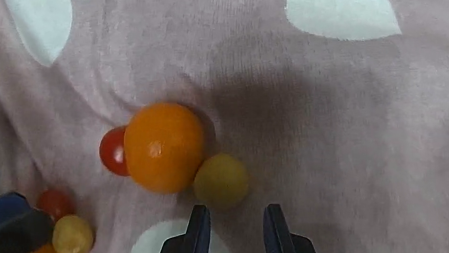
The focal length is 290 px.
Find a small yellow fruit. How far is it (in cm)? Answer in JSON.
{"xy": [221, 180], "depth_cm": 12.9}
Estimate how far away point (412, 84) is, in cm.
11.4
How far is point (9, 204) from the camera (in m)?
0.115
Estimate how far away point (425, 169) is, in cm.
10.7
